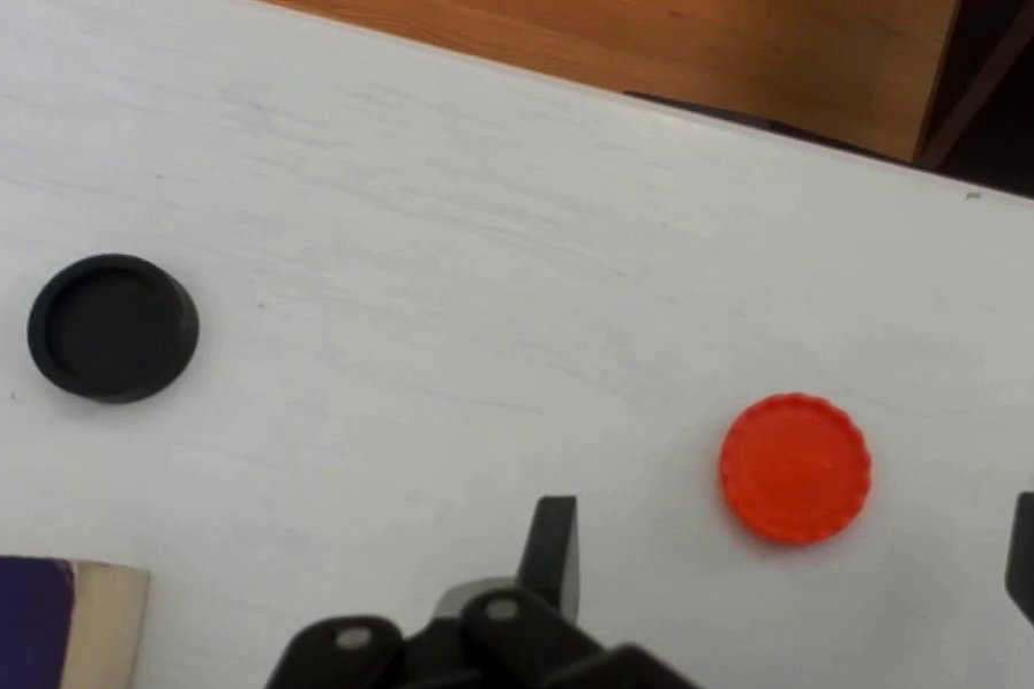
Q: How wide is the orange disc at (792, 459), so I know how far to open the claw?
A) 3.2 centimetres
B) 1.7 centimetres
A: A)
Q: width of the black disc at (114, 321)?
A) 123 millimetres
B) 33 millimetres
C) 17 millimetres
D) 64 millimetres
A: B)
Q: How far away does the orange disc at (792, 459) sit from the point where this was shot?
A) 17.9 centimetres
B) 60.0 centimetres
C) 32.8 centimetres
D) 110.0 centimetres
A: A)
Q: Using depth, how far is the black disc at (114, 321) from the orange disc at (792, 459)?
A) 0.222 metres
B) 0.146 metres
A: B)
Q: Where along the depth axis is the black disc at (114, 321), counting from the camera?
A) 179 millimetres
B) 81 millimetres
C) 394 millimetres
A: A)
